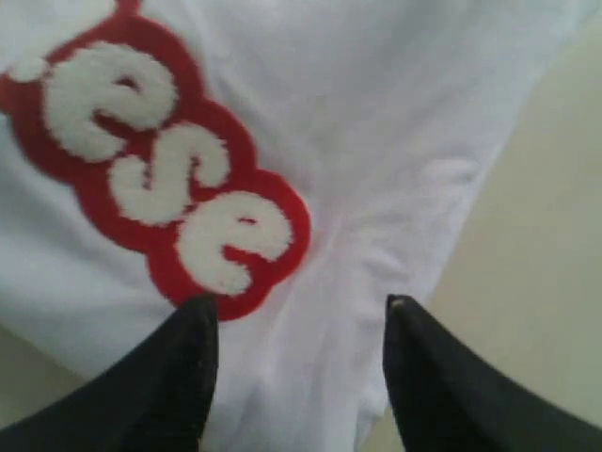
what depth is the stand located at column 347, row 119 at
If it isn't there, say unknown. unknown
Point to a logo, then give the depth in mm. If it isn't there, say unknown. column 161, row 169, 180mm
